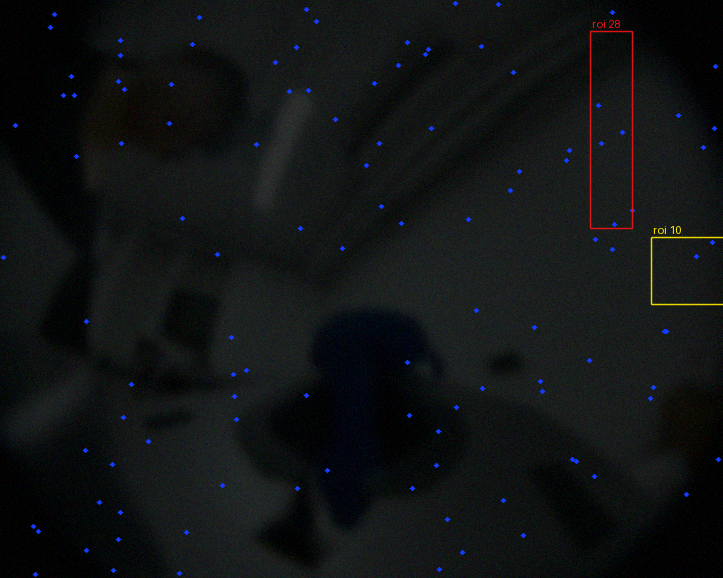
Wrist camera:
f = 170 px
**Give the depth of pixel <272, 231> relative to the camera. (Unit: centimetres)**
About 228 cm.

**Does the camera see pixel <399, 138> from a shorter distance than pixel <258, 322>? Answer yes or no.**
Yes.

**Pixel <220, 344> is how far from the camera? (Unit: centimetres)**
166 cm from the camera.

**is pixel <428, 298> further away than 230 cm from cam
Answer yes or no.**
No.

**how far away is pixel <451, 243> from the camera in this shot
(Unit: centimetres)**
I'd say 122 cm.

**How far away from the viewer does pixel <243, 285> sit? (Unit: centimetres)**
The depth is 212 cm.

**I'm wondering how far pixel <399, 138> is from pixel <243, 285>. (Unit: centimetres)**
About 249 cm, straight-line.

